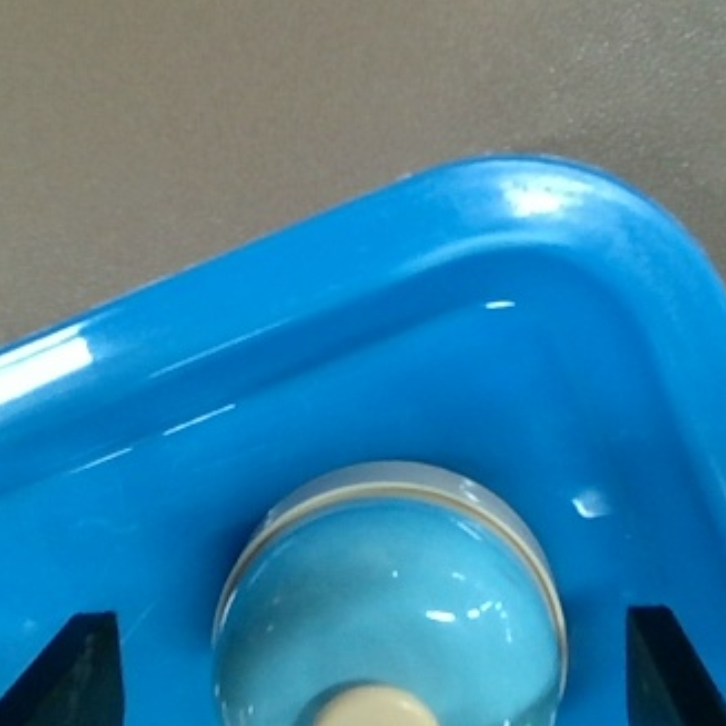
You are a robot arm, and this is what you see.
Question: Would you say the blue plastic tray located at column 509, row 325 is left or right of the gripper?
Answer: For alignment with the blue plastic tray, the direction of travel is right.

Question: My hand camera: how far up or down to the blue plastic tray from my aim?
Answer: In the tool frame, the blue plastic tray's up/down displacement from the approach line is 2.3 inches up.

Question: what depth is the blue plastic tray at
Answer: Measured from the camera, the blue plastic tray is 6.2 inches away.

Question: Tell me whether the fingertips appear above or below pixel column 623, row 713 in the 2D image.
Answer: The fingertips appear above pixel column 623, row 713 in the 2D image.

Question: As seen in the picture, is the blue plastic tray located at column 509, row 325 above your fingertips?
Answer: Yes.

